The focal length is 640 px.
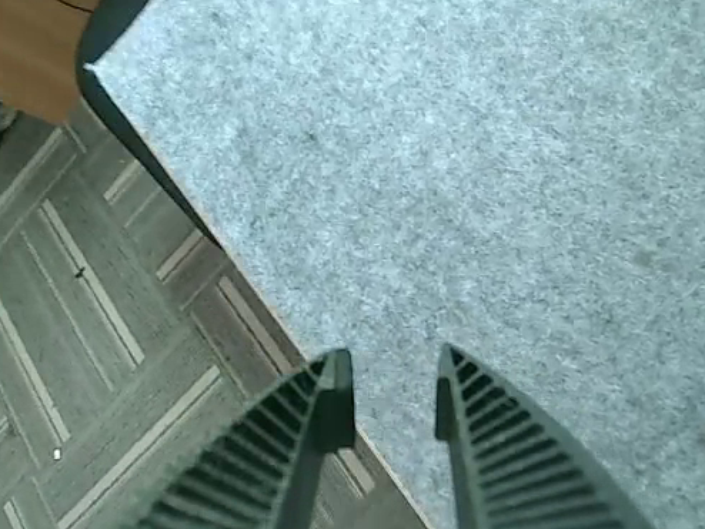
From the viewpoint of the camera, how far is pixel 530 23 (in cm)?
30.6

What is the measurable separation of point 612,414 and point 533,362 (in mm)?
39

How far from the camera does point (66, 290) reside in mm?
1372

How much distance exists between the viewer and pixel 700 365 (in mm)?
252

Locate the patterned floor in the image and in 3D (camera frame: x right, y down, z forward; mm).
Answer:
(47, 347), at (-624, 170, 1365)

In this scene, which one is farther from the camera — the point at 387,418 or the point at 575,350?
the point at 387,418

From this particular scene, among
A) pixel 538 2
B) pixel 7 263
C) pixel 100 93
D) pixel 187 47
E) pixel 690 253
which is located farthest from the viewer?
pixel 7 263

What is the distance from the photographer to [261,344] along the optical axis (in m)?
1.15

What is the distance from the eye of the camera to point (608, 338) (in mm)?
269

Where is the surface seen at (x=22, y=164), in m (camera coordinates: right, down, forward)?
(-0.740, -0.224, 1.494)

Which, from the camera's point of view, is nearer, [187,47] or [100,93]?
[187,47]

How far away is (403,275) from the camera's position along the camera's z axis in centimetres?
31.6

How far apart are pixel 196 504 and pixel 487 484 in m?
0.04

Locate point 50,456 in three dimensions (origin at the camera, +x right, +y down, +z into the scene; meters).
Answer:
(-0.590, 0.378, 1.305)

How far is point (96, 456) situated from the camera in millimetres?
1256

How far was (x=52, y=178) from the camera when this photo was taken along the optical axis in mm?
1445

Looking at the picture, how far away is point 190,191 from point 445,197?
15.8 cm

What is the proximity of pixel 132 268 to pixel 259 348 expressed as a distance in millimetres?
345
